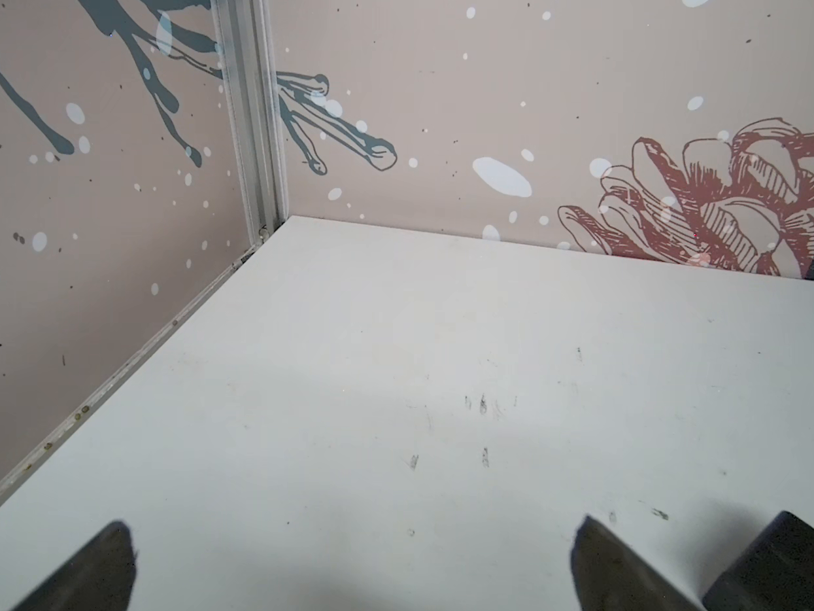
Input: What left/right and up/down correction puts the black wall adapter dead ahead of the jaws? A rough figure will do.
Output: right 17 centimetres, then down 8 centimetres
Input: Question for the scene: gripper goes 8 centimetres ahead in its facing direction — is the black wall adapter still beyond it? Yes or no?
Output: no
